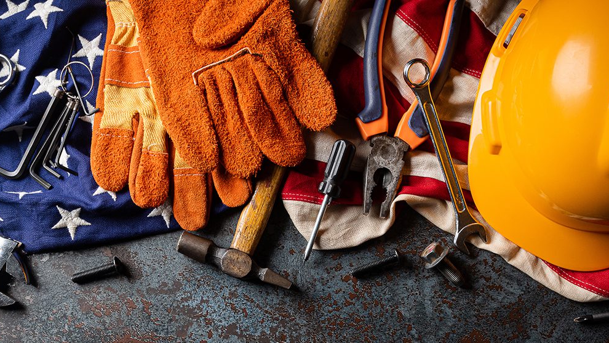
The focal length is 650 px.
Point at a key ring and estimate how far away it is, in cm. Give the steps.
Location: (75, 85)
Edge pixels: (67, 63), (91, 114)
Apparent size = √((91 - 67)² + (114 - 63)²) = 56 px
Actual size ≈ 5.4 cm
Depth = focal length · actual size / apparent size = 650 · 5.4 / 56 = 62.7 cm
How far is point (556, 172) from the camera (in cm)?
51.2
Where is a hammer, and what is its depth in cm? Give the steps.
Location: (228, 260)
Edge pixels: (178, 239), (290, 286)
Apparent size = √((290 - 178)² + (286 - 239)²) = 121 px
Actual size ≈ 10.8 cm
Depth = focal length · actual size / apparent size = 650 · 10.8 / 121 = 58.0 cm
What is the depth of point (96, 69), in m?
0.613
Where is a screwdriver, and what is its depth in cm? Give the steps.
Location: (331, 183)
Edge pixels: (303, 261), (346, 140)
Apparent size = √((346 - 303)² + (261 - 140)²) = 128 px
Actual size ≈ 11.2 cm
Depth = focal length · actual size / apparent size = 650 · 11.2 / 128 = 56.9 cm
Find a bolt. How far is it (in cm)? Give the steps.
Location: (376, 265)
Edge pixels: (349, 274), (400, 256)
Apparent size = √((400 - 349)² + (274 - 256)²) = 54 px
Actual size ≈ 4.9 cm
Depth = focal length · actual size / apparent size = 650 · 4.9 / 54 = 59.0 cm
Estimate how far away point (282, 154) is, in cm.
56.8
